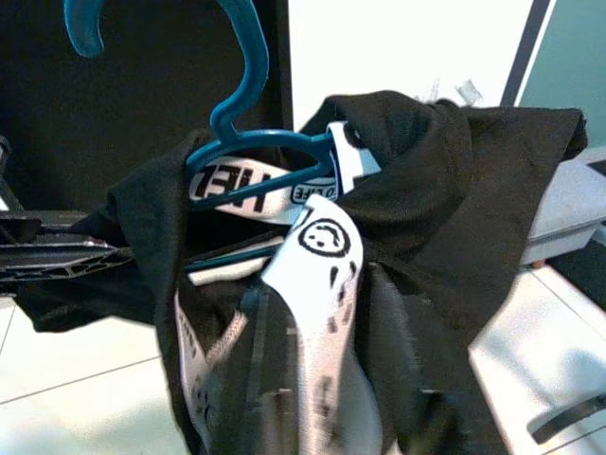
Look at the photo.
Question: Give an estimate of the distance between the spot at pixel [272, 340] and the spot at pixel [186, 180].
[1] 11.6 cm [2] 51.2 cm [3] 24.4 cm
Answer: [1]

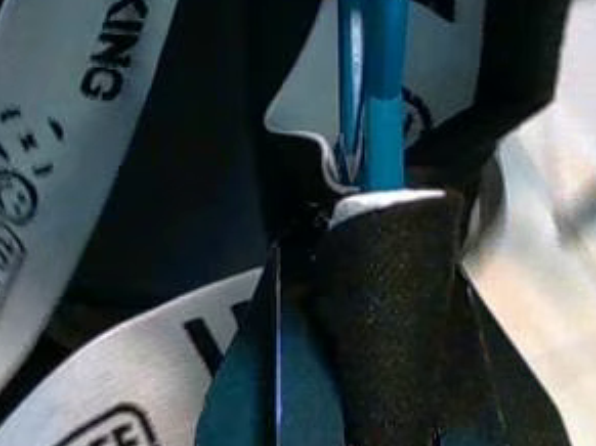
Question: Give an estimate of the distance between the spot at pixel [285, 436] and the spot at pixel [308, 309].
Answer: 1.4 cm

